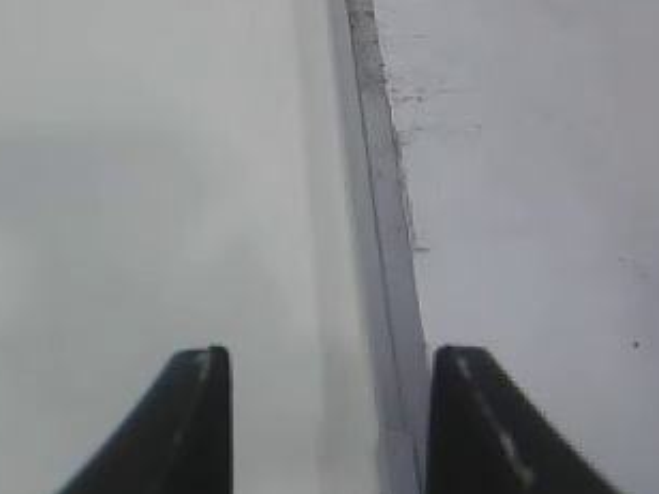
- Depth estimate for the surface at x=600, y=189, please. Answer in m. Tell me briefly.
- In this image, the depth of the surface at x=600, y=189 is roughly 0.371 m.
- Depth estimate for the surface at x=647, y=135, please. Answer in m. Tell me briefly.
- In this image, the depth of the surface at x=647, y=135 is roughly 0.384 m.
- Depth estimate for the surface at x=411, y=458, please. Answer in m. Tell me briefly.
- In this image, the depth of the surface at x=411, y=458 is roughly 0.317 m.
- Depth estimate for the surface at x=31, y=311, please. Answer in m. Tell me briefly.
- In this image, the depth of the surface at x=31, y=311 is roughly 0.353 m.
